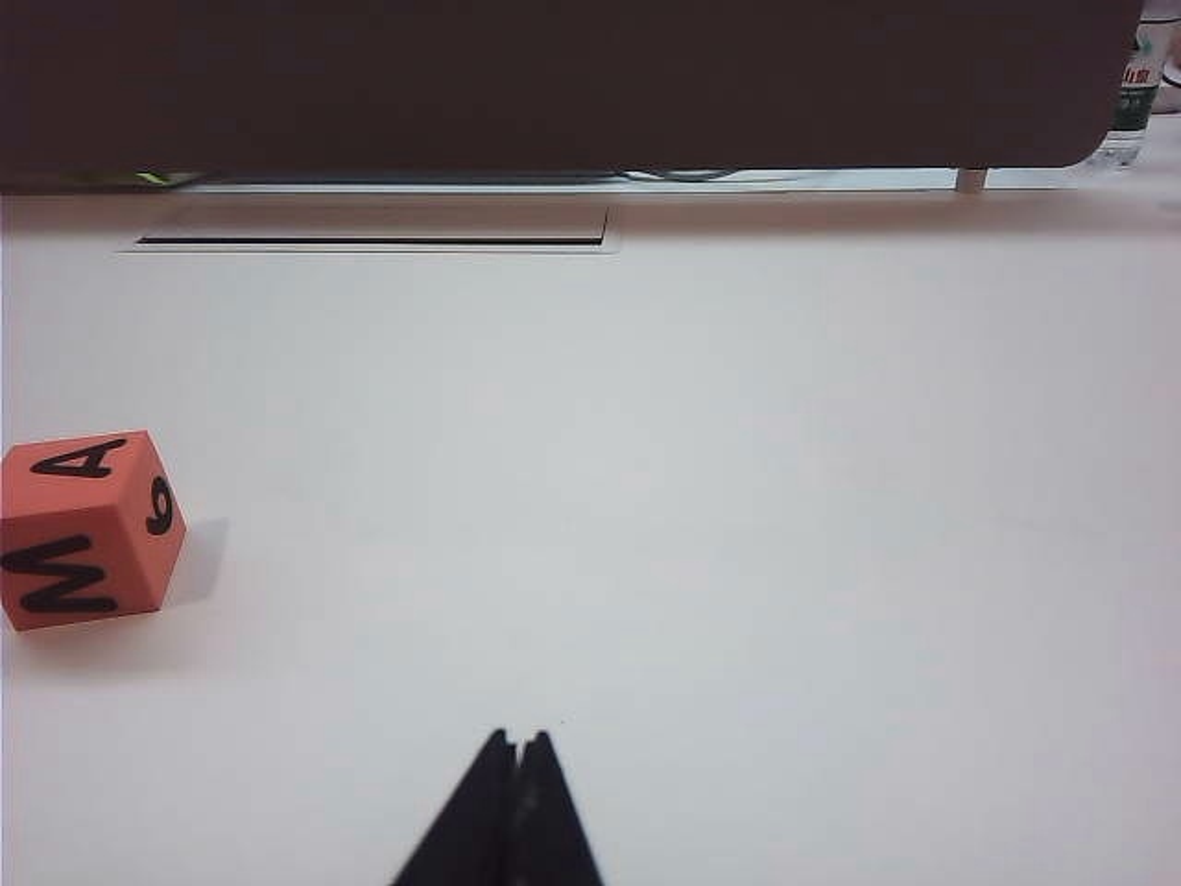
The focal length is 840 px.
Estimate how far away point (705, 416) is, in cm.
41.5
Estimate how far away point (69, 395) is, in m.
0.455
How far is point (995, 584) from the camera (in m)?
0.307
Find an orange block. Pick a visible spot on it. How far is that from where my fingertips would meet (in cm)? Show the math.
Where the fingertips would meet: at (522, 767), depth: about 9.6 cm
Orange block: at (93, 528), depth: about 28.9 cm
Ahead = object depth - fingertip depth = 28.9 - 9.6 = 19.3 cm
Right of the fingertips: about -16.5 cm
Down from the fingertips: about -0.7 cm
Straight-line distance = sqrt(ahead^2 + right^2 + down^2) = sqrt(19.3^2 + (-16.5)^2 + (-0.7)^2) = 25.4 cm
